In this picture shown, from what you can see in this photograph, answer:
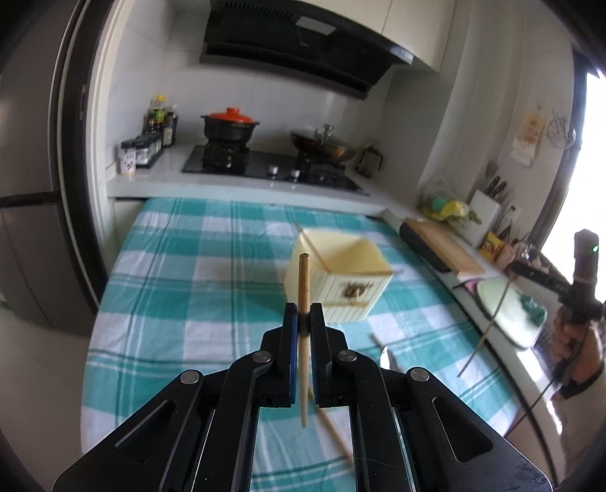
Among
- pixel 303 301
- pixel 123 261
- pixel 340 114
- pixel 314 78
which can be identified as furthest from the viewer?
pixel 340 114

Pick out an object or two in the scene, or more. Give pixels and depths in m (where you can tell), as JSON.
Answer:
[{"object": "cream holder", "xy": [339, 280], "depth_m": 0.353}, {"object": "stove", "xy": [264, 166]}]

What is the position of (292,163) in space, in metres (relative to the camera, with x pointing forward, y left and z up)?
(1.062, 0.042, 0.414)

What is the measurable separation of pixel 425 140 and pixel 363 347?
1018 millimetres

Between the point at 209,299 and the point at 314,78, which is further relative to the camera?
the point at 314,78

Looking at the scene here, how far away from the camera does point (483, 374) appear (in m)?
0.373

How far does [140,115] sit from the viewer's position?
67.6cm

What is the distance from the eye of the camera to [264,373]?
0.225 feet

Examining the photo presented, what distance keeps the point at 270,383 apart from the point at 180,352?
0.308 m

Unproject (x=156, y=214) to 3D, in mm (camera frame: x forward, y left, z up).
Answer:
(557, 400, 100)

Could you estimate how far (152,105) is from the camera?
29.67 inches

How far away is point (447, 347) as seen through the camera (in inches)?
17.13

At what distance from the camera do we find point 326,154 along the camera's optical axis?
0.910 meters

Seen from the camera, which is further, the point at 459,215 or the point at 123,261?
the point at 459,215

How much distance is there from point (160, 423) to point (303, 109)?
1.335 metres

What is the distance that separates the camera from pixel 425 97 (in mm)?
879

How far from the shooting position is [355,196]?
2.992 ft

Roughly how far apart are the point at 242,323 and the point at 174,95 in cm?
113.3
